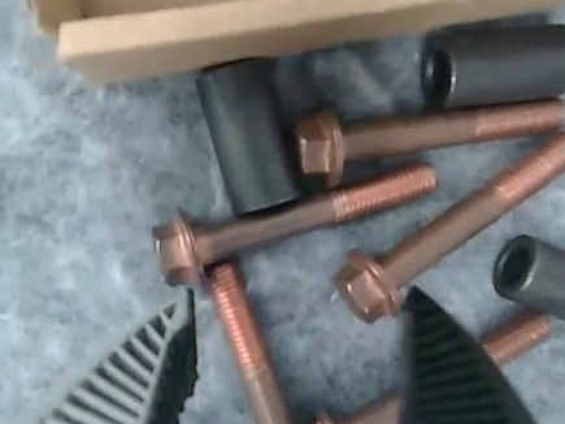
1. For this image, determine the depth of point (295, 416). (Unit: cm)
Estimated at 15.2 cm.
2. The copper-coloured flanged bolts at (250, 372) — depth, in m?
It's 0.141 m away.
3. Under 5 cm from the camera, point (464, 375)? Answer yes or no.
no
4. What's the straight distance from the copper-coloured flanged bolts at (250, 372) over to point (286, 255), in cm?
I'd say 3.0 cm.
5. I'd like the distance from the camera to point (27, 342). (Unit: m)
0.141 m.
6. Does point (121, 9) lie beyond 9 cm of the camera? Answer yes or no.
yes
